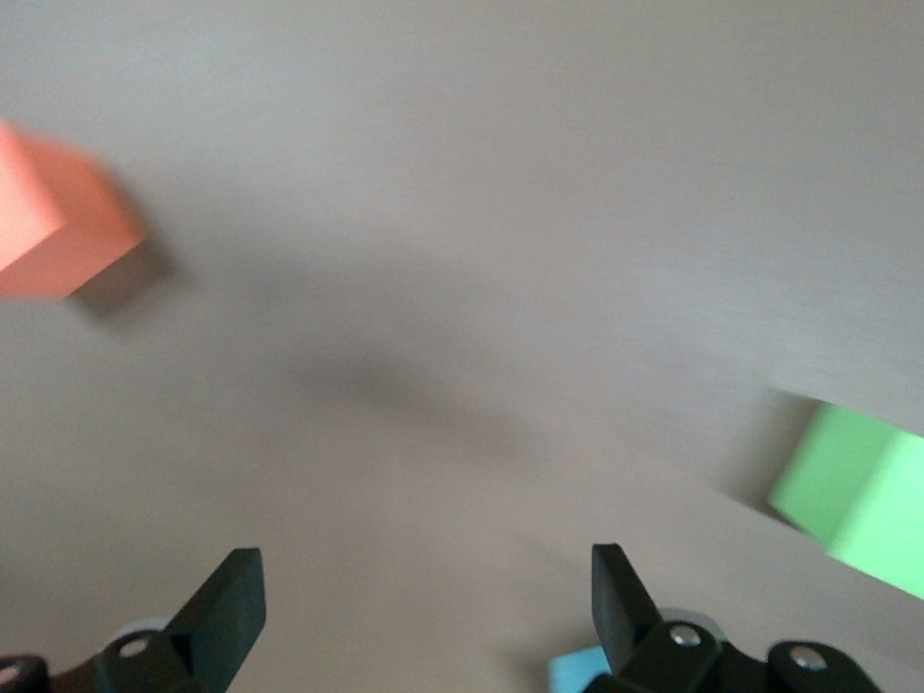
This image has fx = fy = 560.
In this camera frame, the fingers aim at the orange-red block at column 68, row 224 once they move up.
The side-to-side move that centers the gripper on the orange-red block at column 68, row 224 is 18.3 cm left.
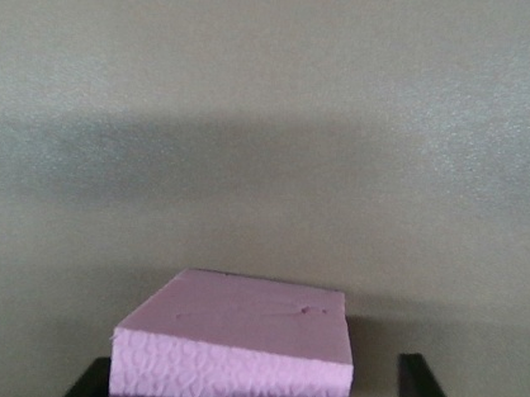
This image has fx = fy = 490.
The side-to-side move that centers the gripper on the pink block at column 232, row 365 is 0.4 cm left.
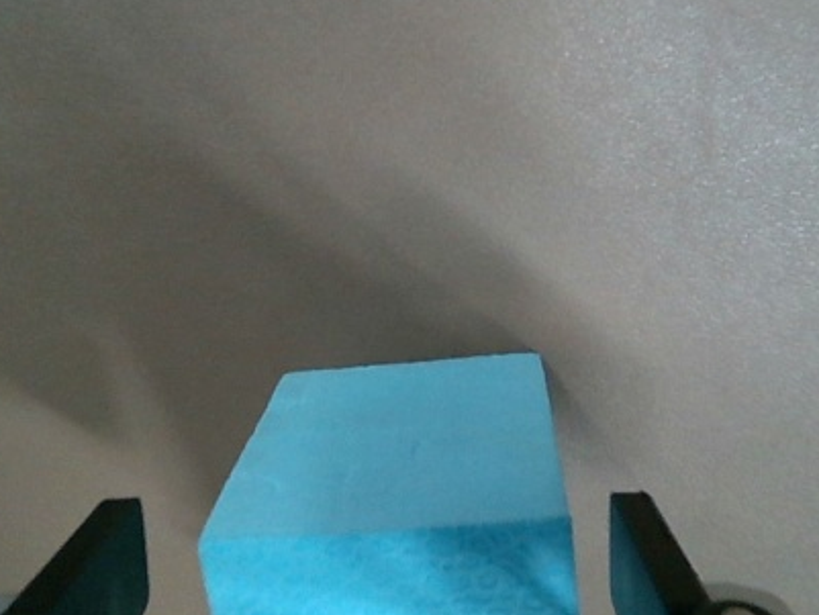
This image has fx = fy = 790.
The side-to-side move that centers the gripper on the placed blue block at column 389, row 540 is 0.4 cm right.
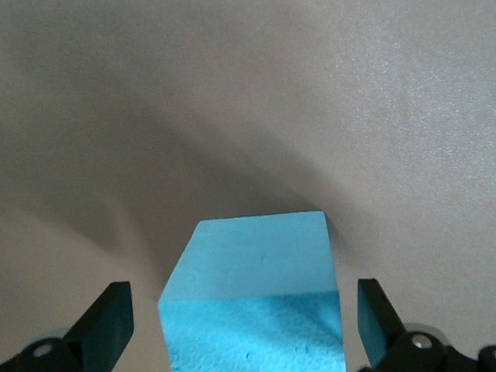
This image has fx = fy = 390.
The side-to-side move that centers the gripper on the placed blue block at column 250, row 302 is 0.4 cm right.
